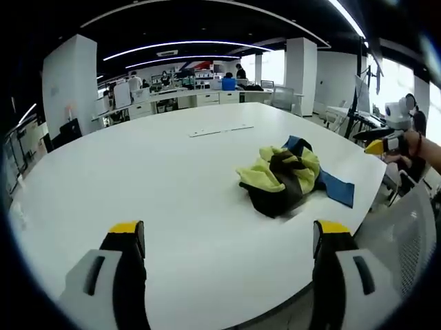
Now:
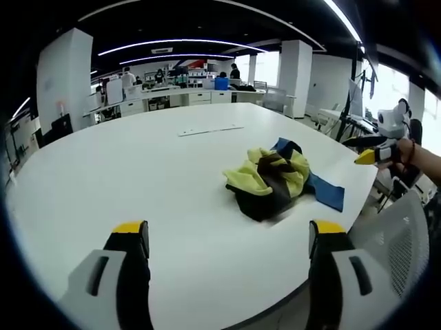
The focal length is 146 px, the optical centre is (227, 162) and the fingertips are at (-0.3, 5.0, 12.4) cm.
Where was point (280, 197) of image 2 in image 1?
[293, 193]
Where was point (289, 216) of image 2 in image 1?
[301, 213]
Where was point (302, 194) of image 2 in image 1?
[313, 190]
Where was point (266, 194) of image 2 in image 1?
[279, 190]
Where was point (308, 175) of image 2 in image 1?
[319, 172]
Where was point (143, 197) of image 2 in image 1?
[153, 197]
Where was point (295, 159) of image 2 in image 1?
[305, 156]
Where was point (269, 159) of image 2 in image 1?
[281, 157]
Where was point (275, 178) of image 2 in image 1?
[288, 175]
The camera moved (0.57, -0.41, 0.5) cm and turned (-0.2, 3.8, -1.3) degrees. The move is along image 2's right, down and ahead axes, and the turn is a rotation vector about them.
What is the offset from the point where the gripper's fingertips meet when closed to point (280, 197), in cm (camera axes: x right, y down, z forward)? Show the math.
Match in image 1: (293, 193)
Lens distortion: small
Corrected for the turn = (293, 193) rotated by (0.2, -3.8, 1.3) degrees = (281, 193)
Parallax in y = 193 − 197 = -4 px, too small to triangulate
Depth by eye ≈ 24.3 cm
Right of the camera ≈ 9.6 cm
Down from the camera ≈ 6.2 cm
Offset = (right, down, depth) − fingertips = (9.6, 6.2, 24.3) − (-0.3, 5.0, 12.4) = (9.9, 1.2, 11.9) cm
Would closing now pinch that exact spot? no
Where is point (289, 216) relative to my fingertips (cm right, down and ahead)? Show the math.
Match in image 1: (301, 213)
Lens distortion: too large to triangulate
Depth by eye ≈ 24.8 cm
Right of the camera ≈ 11.9 cm
Down from the camera ≈ 10.4 cm
Offset = (right, down, depth) − fingertips = (11.9, 10.4, 24.8) − (-0.3, 5.0, 12.4) = (12.2, 5.4, 12.4) cm
Would closing now pinch that exact spot? no
